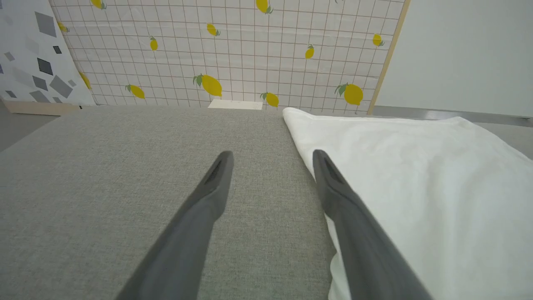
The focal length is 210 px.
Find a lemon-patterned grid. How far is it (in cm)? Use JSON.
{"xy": [298, 50], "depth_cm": 76.3}
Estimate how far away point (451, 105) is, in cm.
102.6
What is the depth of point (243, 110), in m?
0.382
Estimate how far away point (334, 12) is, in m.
0.683
